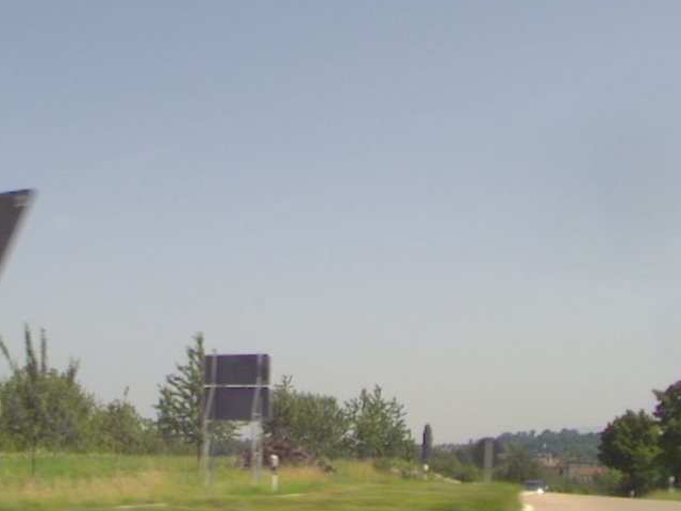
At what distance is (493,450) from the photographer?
66.4 ft

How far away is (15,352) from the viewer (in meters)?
32.4

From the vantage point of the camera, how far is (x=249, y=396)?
28.1 meters

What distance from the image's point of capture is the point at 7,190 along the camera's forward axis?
27.1ft

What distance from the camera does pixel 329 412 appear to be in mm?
66808

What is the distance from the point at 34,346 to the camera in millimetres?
33036

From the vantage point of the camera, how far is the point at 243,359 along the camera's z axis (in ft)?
93.1

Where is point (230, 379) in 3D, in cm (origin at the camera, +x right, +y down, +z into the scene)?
(-303, 325, 2842)

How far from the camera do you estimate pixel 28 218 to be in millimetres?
8061

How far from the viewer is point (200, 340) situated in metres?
46.1

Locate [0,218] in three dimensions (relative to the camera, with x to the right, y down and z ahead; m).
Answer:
(-2.75, -0.31, 8.27)

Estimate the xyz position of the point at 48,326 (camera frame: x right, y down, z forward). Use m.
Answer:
(-9.77, 2.20, 33.98)
